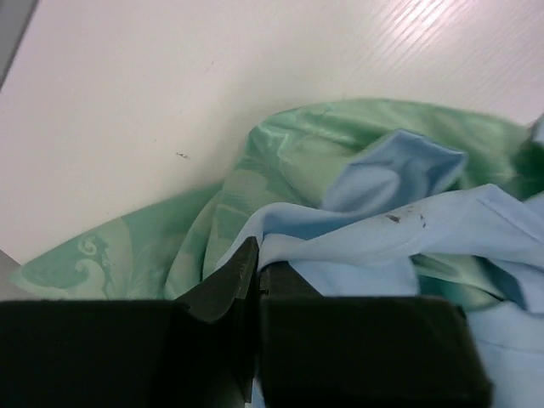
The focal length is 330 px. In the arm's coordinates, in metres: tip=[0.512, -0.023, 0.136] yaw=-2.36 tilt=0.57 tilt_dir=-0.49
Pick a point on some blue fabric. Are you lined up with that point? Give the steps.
Blue fabric: at (380, 197)
Spot straight below the gripper: (290, 190)
Gap right in the image ≈ 0.061 m
Gap up in the image ≈ -0.001 m
Image right, in the arm's axes = (cos(yaw), sin(yaw)) = (cos(-2.36), sin(-2.36)) = (-0.710, -0.704)
Image up, in the arm's axes = (-sin(yaw), cos(yaw)) = (0.704, -0.710)
Move = gap right · image right + gap up · image up = 0.061 · (-0.710, -0.704) + (-0.001) · (0.704, -0.710) = (-0.044, -0.042) m
Goal = tip + move = (0.512, -0.023) + (-0.044, -0.042) = (0.468, -0.065) m
Length of the move = √((-0.044)² + (-0.042)²) = 0.061 m
Lined up (within 0.02 m)? 0.061 ≥ 0.02, so no
